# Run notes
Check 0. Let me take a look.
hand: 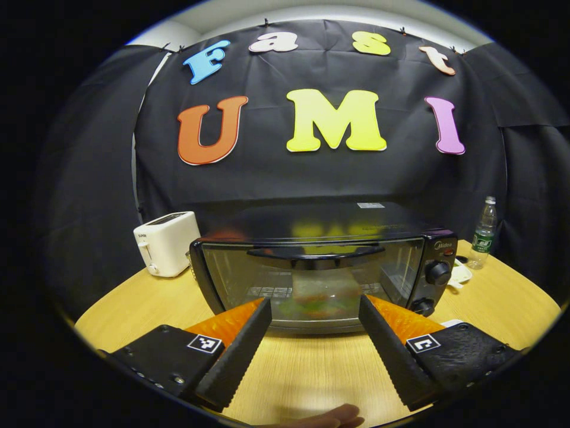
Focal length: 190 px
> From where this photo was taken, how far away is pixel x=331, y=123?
21.5 inches.
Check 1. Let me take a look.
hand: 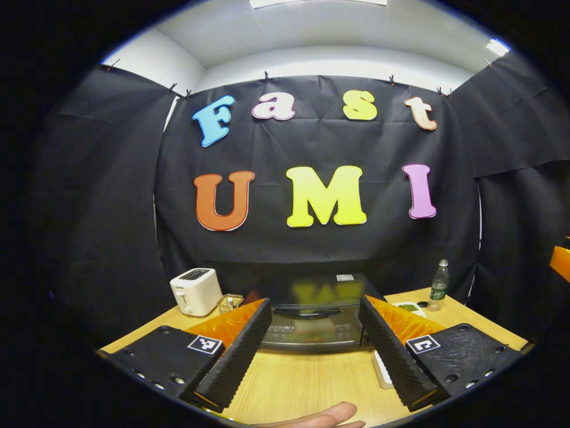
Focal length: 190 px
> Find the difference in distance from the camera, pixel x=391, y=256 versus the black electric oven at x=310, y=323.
13.6 inches.
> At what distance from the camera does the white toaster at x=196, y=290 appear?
21.3 inches.
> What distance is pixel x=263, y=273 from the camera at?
30.3 inches.
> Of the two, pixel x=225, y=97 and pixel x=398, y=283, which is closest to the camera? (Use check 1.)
Pixel x=398, y=283.
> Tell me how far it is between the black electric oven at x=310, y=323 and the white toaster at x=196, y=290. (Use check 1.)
15.7 inches.
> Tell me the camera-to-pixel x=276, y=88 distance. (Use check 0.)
22.0 inches.
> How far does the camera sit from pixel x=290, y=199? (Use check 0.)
23.4 inches.
